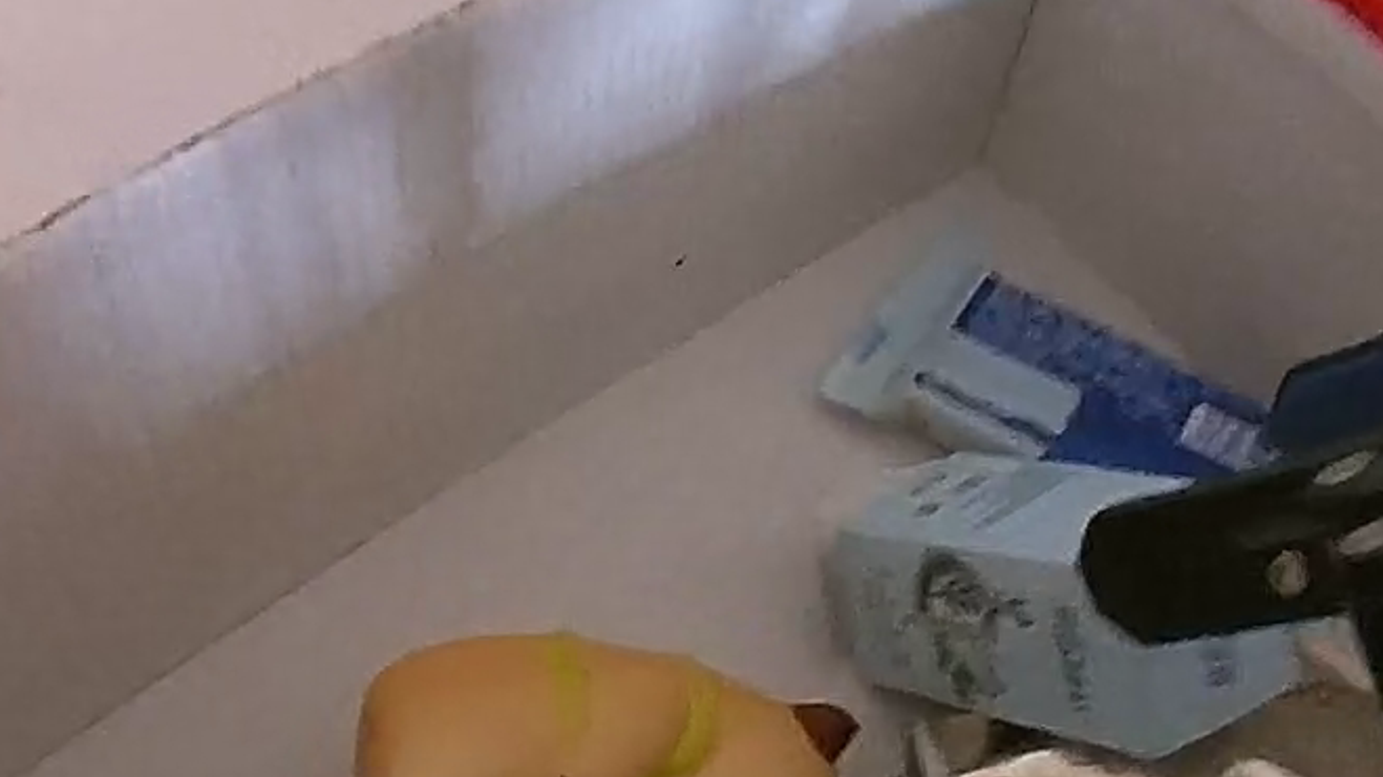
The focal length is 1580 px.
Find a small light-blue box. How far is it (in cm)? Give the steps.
Pixel: (962, 565)
Edges: (1032, 725), (1103, 468)
Span in the image = √((1103 - 1032)² + (725 - 468)²) = 267 px
Physical span ≈ 4.2 cm
Depth = focal length × physical span / span in the image = 1580 × 4.2 / 267 = 24.9 cm
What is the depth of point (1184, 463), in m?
0.278
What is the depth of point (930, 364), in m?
0.293
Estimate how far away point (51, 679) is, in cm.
24.6
